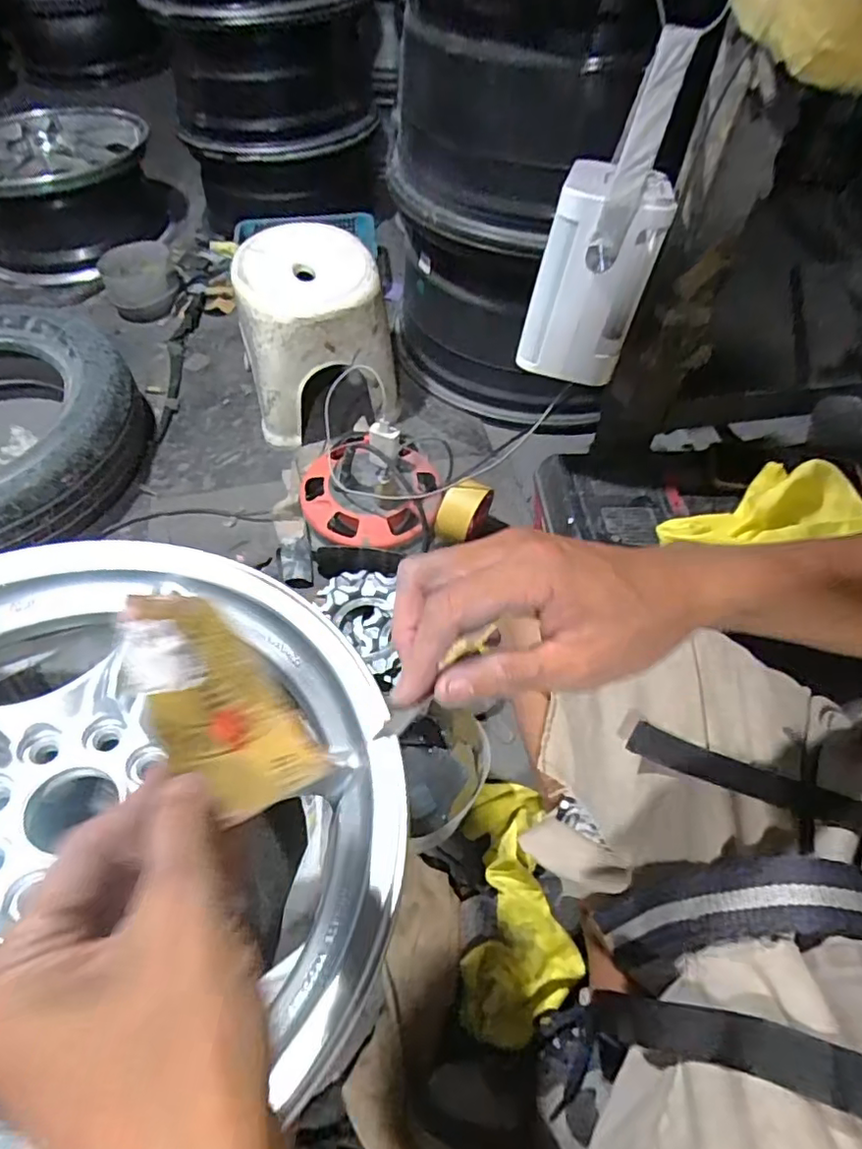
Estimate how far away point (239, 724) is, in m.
0.26
